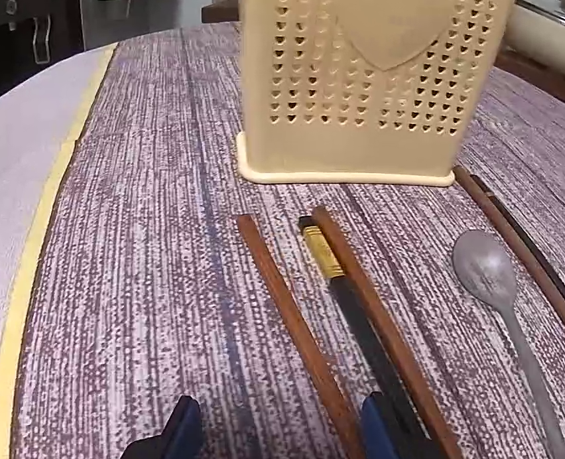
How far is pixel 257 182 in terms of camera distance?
220 mm

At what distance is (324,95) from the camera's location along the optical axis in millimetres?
196

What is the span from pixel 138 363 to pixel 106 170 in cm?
13.9

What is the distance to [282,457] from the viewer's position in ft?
0.360

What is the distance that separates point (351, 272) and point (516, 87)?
478mm

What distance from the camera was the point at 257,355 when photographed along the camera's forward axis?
0.139 m

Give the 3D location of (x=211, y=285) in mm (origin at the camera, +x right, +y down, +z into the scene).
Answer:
(-29, 22, 163)

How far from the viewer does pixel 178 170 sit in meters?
0.228

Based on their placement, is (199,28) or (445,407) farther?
(199,28)

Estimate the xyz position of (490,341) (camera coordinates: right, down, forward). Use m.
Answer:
(0.087, 0.044, 0.148)

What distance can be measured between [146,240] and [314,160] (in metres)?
0.098

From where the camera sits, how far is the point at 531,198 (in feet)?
0.793

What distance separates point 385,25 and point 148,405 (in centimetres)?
18.5

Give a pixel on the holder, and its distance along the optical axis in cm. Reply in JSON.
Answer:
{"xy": [380, 48], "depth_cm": 17.6}

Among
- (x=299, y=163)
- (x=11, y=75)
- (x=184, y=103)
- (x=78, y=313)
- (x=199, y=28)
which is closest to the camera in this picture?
(x=78, y=313)

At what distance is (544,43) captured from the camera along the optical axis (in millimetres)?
600

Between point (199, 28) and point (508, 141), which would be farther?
point (199, 28)

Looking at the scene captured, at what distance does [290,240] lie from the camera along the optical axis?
18.6cm
